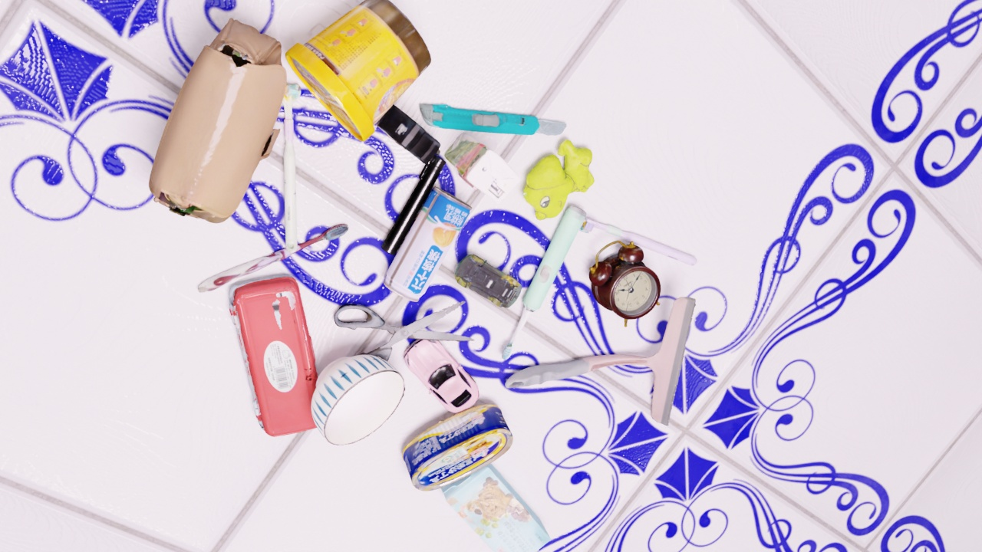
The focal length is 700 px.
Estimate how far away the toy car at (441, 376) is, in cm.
92.4
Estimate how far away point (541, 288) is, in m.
0.914
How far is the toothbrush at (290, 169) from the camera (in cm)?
79.6
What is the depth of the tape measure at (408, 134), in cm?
80.1
